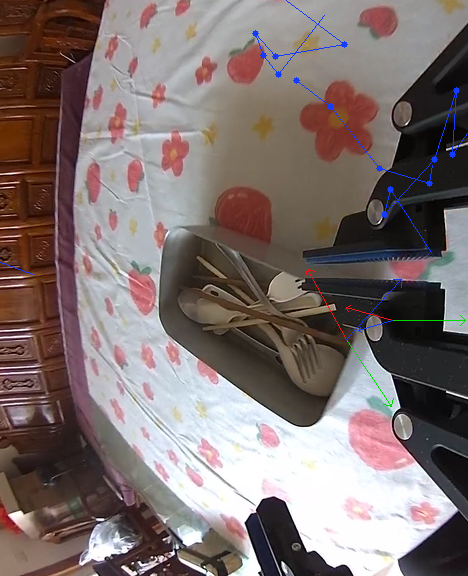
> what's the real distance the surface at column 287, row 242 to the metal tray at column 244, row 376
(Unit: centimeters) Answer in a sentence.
The surface at column 287, row 242 and the metal tray at column 244, row 376 sit about 12.9 cm from each other.
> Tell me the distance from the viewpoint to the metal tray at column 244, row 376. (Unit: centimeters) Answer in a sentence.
The camera depth at the metal tray at column 244, row 376 is 28.6 cm.
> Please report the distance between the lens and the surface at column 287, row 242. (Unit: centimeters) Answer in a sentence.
The surface at column 287, row 242 appears at a camera distance of 27.3 cm.
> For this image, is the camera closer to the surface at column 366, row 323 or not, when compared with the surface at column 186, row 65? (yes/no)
Yes.
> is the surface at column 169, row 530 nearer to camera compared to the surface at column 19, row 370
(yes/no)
Yes.
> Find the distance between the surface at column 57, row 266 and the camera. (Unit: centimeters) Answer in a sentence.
The distance from the camera to the surface at column 57, row 266 is 114.1 cm.
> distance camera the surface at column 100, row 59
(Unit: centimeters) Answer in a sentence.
From the lens, the surface at column 100, row 59 is about 45.7 cm away.
